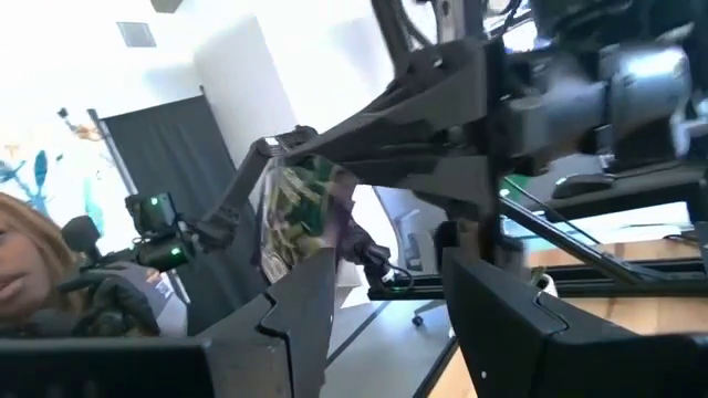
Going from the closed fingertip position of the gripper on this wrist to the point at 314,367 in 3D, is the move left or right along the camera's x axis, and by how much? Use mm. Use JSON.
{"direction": "left", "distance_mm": 21}

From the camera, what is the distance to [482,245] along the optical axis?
179mm

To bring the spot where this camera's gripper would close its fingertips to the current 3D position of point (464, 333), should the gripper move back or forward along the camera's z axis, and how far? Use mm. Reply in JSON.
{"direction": "back", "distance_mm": 20}

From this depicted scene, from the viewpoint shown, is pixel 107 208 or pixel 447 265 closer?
pixel 447 265

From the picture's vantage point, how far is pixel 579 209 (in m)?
0.796

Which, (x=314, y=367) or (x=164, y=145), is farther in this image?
(x=164, y=145)

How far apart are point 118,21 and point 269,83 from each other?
1115 millimetres

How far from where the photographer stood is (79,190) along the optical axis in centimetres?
205.5

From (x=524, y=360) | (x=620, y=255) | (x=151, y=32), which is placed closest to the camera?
(x=524, y=360)

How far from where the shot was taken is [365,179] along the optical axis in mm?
147

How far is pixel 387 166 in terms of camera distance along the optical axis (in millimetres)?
145

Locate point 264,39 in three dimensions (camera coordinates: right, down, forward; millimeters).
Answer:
(-666, -1127, 2493)

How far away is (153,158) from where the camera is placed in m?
2.329

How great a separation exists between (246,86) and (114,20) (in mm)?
969

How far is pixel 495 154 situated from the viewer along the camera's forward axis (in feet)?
0.494

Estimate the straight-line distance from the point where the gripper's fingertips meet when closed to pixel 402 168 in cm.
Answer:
4.8

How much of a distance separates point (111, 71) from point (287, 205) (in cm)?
288.2

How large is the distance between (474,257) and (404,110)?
6.6cm

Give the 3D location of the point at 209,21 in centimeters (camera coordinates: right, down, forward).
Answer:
(-113.3, -134.8, 267.7)

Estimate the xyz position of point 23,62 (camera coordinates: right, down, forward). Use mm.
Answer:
(-1920, -789, 2029)

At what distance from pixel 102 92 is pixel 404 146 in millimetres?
2800

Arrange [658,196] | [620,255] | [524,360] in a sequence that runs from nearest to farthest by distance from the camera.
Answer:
[524,360]
[620,255]
[658,196]

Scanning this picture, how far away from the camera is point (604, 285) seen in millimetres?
530

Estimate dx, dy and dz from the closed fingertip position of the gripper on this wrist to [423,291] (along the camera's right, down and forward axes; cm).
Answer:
(12.1, 17.1, 64.1)

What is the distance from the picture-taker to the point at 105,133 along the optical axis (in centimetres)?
218.6

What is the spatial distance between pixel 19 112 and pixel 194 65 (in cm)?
120.4

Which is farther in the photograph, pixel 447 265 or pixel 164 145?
pixel 164 145
